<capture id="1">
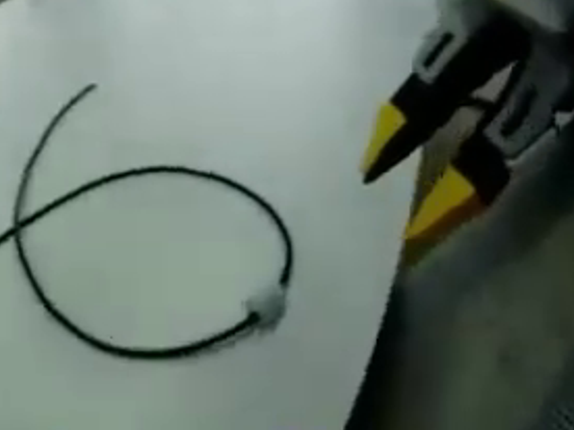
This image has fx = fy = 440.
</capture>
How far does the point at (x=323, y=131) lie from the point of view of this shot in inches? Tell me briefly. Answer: 21 in from the camera.
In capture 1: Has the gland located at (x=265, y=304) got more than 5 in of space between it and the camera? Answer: yep
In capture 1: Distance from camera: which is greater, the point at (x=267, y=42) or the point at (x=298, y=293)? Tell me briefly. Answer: The point at (x=267, y=42) sits farther back.
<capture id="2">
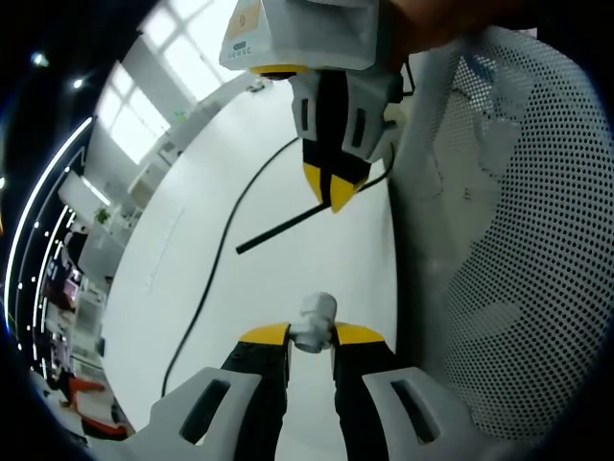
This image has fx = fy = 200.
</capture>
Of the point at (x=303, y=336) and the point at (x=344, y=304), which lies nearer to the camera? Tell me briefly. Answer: the point at (x=303, y=336)
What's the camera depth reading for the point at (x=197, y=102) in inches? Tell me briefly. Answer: 86 in from the camera.
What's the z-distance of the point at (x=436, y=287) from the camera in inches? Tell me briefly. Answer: 7 in from the camera.
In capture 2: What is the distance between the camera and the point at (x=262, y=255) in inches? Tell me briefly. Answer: It's 12 in away.
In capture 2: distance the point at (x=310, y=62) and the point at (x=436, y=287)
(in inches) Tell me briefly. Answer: About 9 in, straight-line.
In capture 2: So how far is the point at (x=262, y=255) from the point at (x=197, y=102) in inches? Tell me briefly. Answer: Straight line: 124 in.
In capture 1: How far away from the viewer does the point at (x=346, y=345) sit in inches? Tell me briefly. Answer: About 12 in.
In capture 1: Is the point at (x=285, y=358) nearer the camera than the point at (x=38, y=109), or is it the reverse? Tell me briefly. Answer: the point at (x=285, y=358)
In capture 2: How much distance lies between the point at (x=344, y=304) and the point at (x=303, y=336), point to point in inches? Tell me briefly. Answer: About 5 in, straight-line.
